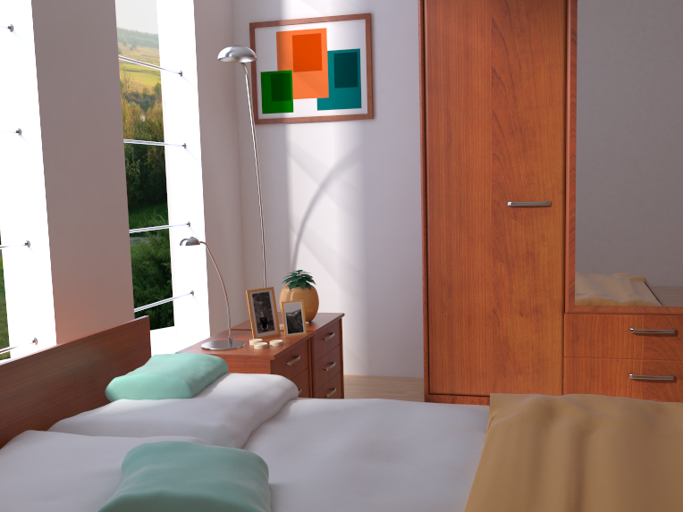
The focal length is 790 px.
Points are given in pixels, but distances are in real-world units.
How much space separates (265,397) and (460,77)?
1.75 m

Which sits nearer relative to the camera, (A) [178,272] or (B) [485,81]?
(B) [485,81]

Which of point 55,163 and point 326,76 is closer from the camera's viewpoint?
point 55,163

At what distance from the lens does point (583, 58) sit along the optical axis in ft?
10.8

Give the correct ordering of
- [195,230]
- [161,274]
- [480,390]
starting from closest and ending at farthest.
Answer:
1. [480,390]
2. [195,230]
3. [161,274]

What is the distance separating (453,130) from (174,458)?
2.20 meters

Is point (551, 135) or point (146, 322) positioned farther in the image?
point (551, 135)

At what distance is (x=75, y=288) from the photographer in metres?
2.83

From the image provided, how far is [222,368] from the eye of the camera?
8.39 feet

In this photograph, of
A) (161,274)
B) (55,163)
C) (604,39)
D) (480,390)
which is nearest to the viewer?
(55,163)

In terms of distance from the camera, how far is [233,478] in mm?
1610

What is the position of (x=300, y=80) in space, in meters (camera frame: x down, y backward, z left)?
(-0.90, -4.11, 0.21)

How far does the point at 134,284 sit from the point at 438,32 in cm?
323

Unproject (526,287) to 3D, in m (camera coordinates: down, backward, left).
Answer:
(0.14, -3.45, -0.81)

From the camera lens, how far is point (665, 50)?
3.21 meters

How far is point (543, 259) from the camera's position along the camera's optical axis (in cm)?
342

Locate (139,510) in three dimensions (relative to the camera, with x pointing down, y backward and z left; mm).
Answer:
(467, -1445, 369)

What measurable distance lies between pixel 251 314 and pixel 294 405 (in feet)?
2.07

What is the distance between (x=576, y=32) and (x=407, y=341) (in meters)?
1.71

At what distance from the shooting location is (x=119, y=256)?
3.11 m

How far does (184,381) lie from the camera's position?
7.60 feet

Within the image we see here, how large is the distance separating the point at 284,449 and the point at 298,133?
236cm

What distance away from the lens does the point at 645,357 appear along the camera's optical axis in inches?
132
